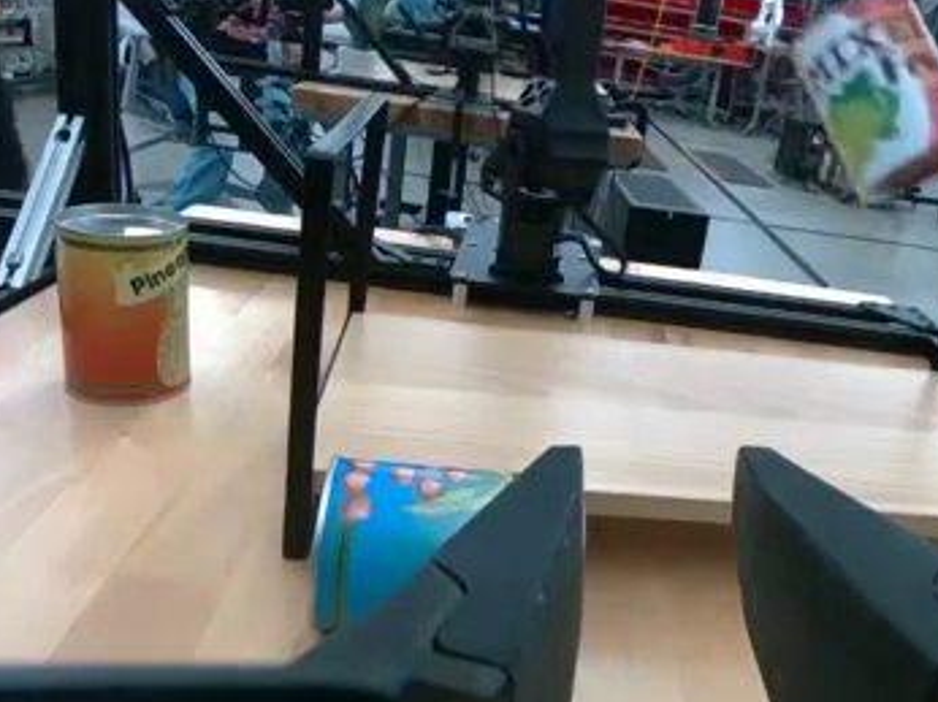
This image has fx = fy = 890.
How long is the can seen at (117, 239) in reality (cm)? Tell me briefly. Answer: Judging from the image, the can seen at (117, 239) is about 11.0 cm long.
